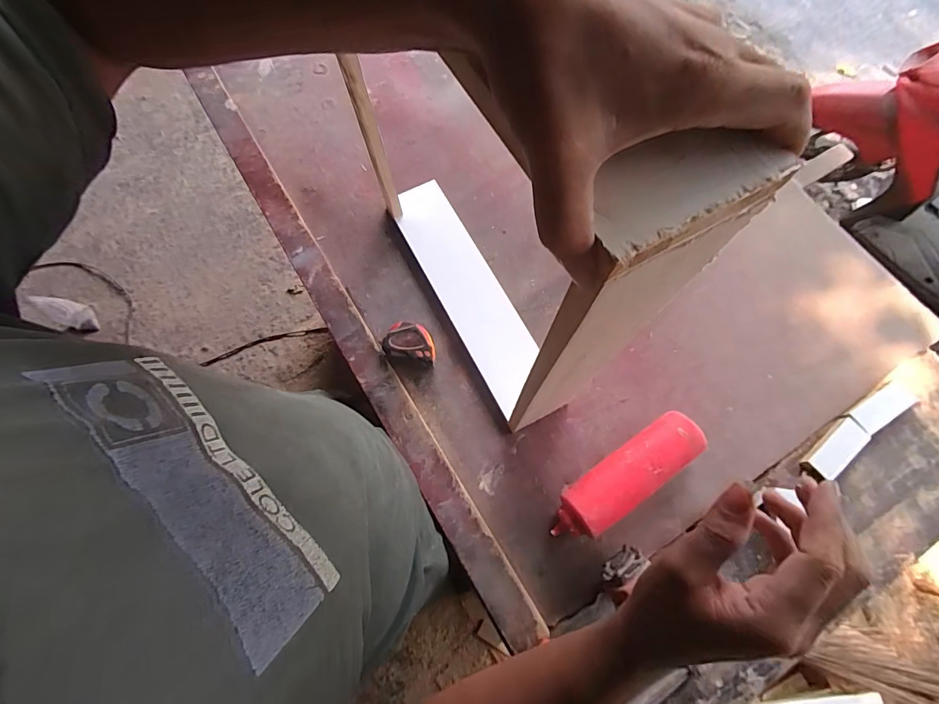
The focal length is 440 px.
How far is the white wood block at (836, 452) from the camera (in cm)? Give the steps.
Endpoints: (854, 420), (808, 471)
Real size: about 10.0 cm
Size in pixels = sqrt((854 - 808)^2 + (471 - 420)^2) = 69 px
Distance from the camera = focal length * real size / size in pixels = 440 * 10.0 / 69 = 63.8 cm
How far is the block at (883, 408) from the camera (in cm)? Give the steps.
Endpoints: (859, 424), (908, 389)
Real size: about 9.1 cm
Size in pixels = sqrt((908 - 859)^2 + (424 - 389)^2) = 60 px
Distance from the camera = focal length * real size / size in pixels = 440 * 9.1 / 60 = 66.7 cm
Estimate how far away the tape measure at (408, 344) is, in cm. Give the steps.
Endpoints: (381, 345), (434, 345)
Real size: about 8.4 cm
Size in pixels = 434 - 381 = 53 px
Distance from the camera = focal length * real size / size in pixels = 440 * 8.4 / 53 = 69.7 cm
